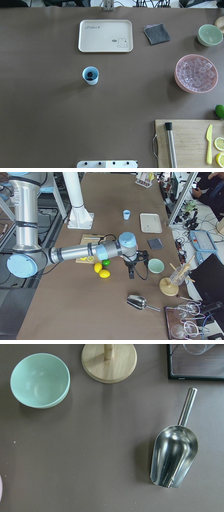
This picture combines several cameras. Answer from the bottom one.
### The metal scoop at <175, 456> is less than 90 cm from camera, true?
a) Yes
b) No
a

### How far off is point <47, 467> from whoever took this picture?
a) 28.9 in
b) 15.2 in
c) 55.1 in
b

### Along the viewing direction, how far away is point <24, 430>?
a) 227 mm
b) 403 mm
b

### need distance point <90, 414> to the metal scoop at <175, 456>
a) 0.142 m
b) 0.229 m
b

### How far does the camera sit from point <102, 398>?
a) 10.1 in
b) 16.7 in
b

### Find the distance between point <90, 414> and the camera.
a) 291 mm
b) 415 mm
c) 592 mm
b

